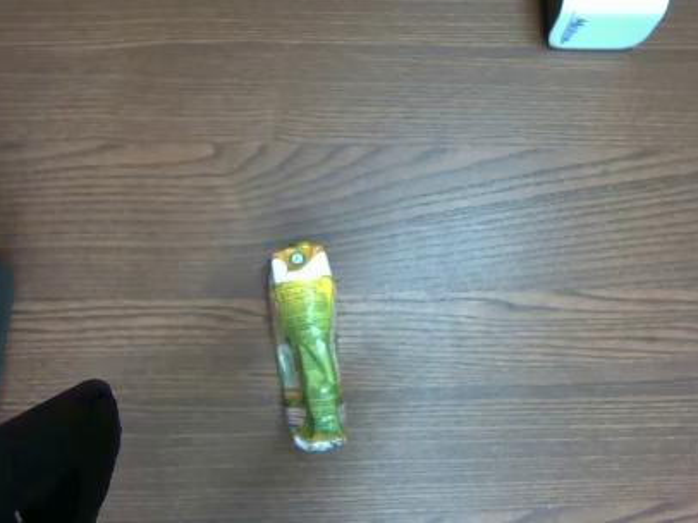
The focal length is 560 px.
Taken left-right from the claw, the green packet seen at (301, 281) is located 6.7 centimetres left.
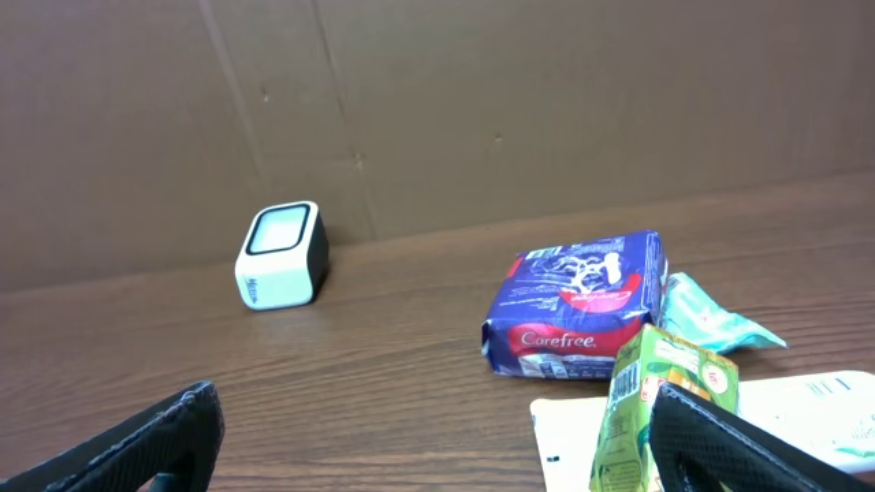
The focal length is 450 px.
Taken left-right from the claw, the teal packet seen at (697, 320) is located 19.8 centimetres right.
